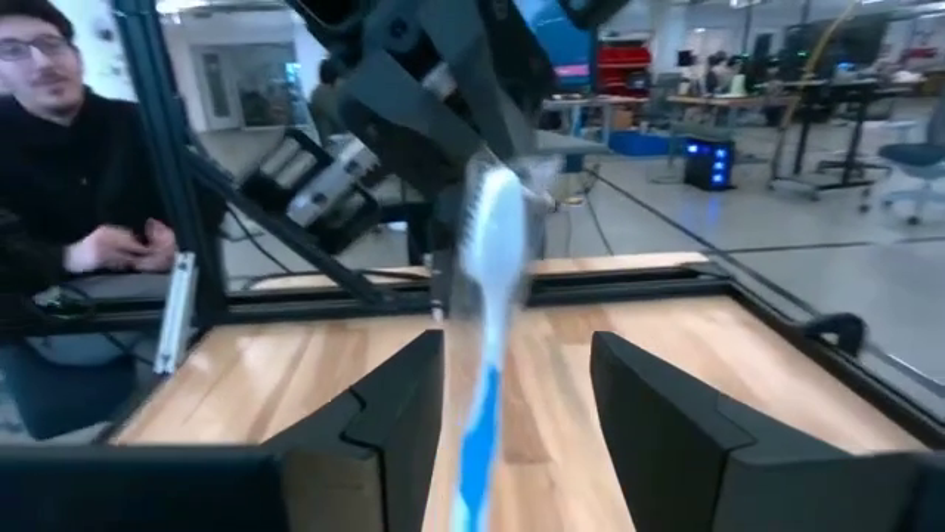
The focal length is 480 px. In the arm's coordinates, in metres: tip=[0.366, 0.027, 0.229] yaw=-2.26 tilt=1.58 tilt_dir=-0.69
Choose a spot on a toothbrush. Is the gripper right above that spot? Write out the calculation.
Toothbrush: at (493, 256)
Where the gripper would land: below the image
Offset right in the image ≈ -0.005 m
Offset up in the image ≈ 0.012 m
Image right, in the arm's axes = (cos(yaw), sin(yaw)) = (cos(-2.26), sin(-2.26)) = (-0.636, -0.772)
Image up, in the arm's axes = (-sin(yaw), cos(yaw)) = (0.772, -0.636)
Move = offset right * image right + offset up * image up = -0.005 * (-0.636, -0.772) + 0.012 * (0.772, -0.636) = (0.012, -0.004) m
Target = tip + move = (0.366, 0.027) + (0.012, -0.004) = (0.378, 0.023) m
Length of the move = sqrt(0.012^2 + (-0.004)^2) = 0.013 m
Lined up (within 0.02 m)? 0.013 < 0.02, so yes
